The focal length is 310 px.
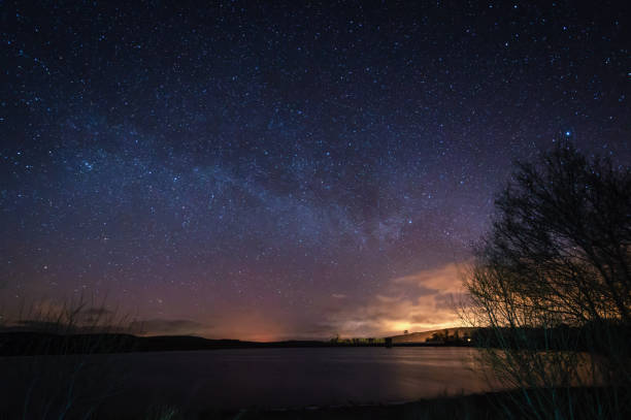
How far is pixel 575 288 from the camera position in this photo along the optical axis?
842cm

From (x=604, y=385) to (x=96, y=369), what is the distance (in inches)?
389

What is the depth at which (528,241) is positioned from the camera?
9672 millimetres

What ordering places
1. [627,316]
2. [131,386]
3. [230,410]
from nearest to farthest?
[627,316]
[230,410]
[131,386]

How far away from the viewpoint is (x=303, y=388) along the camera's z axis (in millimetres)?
31547

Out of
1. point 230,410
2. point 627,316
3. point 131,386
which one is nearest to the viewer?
point 627,316

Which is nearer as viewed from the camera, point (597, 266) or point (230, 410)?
point (597, 266)

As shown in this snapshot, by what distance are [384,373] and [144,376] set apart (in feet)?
123

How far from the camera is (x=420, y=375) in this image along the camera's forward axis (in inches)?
1702

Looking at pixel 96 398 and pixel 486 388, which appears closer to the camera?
pixel 96 398

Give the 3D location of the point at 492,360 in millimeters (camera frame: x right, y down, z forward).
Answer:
(3273, 2786, 5738)

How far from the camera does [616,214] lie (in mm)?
8383

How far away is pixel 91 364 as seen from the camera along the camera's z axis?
708cm

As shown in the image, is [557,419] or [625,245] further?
[625,245]

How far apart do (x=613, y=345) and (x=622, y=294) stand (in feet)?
8.66

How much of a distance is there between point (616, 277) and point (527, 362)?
3.87 metres

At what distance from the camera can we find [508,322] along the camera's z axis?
5.59m

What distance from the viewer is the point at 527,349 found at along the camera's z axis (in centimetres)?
486

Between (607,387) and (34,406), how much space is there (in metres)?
10.0

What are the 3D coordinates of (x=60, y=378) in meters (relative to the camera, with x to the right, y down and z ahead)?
(-5.22, 3.44, 6.35)

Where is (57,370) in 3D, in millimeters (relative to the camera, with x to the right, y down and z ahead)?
(-5633, 3508, 6762)

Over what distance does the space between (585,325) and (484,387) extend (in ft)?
93.2

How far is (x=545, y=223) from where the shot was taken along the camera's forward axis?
9.38 m
